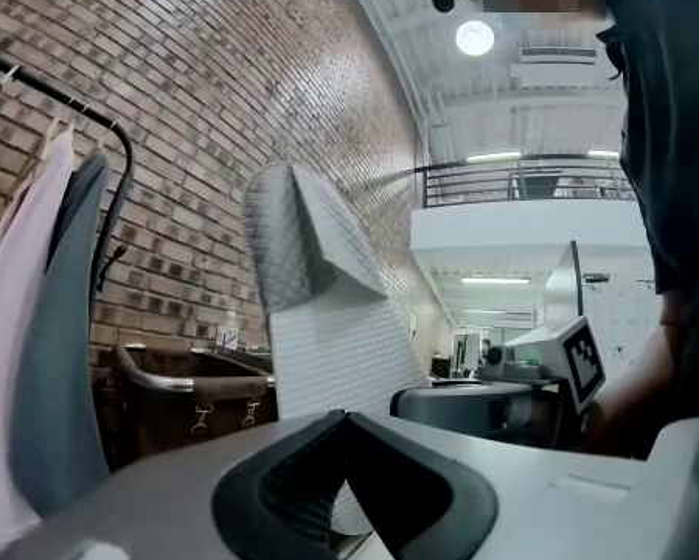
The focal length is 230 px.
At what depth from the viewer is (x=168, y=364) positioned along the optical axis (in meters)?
0.59

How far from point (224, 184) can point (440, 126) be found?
489.0cm

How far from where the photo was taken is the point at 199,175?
0.74 m

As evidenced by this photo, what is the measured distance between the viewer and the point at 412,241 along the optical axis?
10.536 ft

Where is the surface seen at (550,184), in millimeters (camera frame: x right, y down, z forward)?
(2816, -1404, 2633)

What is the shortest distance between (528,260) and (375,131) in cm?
273.1

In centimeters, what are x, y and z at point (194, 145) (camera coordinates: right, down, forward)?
(-56.2, -50.7, 71.7)

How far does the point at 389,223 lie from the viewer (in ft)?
8.15

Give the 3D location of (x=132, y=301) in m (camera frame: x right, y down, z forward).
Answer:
(-0.642, 0.049, 0.544)

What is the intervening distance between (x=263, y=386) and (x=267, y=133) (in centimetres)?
113.8

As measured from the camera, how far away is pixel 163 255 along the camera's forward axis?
0.64m

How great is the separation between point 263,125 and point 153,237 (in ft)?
2.48

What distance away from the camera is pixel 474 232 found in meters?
2.85

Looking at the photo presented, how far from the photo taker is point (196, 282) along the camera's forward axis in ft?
2.42

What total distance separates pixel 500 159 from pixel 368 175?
248.8cm

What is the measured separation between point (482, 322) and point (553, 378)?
232.97 inches

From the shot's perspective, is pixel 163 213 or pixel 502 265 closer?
pixel 163 213

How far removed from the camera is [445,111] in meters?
3.96

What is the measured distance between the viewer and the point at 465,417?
5.21 inches

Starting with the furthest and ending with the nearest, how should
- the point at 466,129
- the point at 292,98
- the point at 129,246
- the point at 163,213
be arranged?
the point at 466,129 > the point at 292,98 > the point at 163,213 > the point at 129,246

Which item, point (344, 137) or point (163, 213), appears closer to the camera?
point (163, 213)

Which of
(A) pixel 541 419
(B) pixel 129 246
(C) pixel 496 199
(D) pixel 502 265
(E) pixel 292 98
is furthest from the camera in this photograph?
(D) pixel 502 265

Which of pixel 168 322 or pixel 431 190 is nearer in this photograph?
pixel 168 322
